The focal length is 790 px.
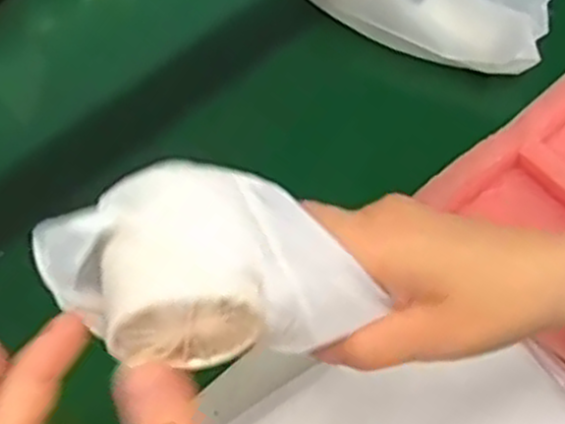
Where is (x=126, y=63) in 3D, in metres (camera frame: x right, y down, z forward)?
(-0.138, -0.135, 0.774)

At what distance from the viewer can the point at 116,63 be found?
770 millimetres

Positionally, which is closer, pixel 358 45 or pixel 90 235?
pixel 90 235

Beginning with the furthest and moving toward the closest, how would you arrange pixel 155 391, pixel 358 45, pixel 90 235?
pixel 358 45 → pixel 90 235 → pixel 155 391

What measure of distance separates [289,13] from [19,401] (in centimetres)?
46.1

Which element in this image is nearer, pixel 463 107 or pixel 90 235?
pixel 90 235

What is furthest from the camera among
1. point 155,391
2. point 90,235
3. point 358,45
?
point 358,45

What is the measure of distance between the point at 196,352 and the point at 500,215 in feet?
0.93

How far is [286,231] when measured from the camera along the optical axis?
30.0cm

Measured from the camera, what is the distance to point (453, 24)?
0.57 meters

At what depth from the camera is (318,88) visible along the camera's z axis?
2.228ft

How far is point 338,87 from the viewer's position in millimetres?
675

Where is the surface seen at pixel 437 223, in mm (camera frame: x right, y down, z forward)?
(62, 5, 307)

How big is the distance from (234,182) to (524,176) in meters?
0.28

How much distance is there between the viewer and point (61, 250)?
277 millimetres

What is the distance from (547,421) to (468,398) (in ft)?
0.15

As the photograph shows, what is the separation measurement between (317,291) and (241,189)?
4.8 centimetres

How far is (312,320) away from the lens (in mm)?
307

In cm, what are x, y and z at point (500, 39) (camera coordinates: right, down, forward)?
(15.9, -12.5, 56.2)

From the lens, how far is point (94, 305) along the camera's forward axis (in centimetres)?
29.5

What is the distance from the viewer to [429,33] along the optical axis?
57.0 centimetres

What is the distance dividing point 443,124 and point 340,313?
0.39 meters

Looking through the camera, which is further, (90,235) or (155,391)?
(90,235)
